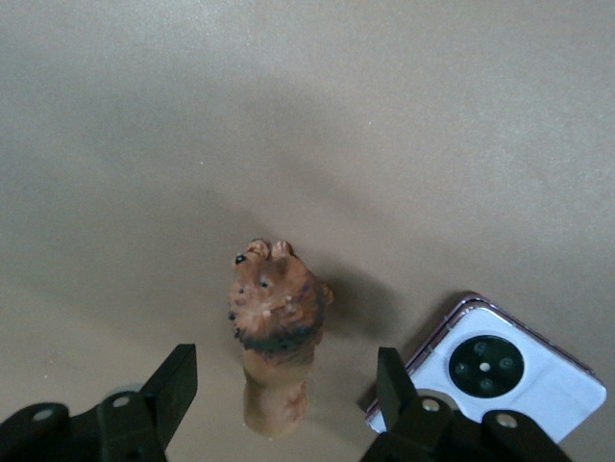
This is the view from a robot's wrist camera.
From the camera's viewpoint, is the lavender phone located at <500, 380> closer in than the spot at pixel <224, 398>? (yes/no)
Yes.
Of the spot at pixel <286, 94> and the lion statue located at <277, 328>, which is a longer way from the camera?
spot at pixel <286, 94>
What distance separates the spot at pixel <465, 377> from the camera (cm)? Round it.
16
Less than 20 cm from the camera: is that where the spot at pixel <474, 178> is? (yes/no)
Yes.
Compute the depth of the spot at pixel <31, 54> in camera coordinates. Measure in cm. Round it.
18
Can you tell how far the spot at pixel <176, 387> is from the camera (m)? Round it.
0.13
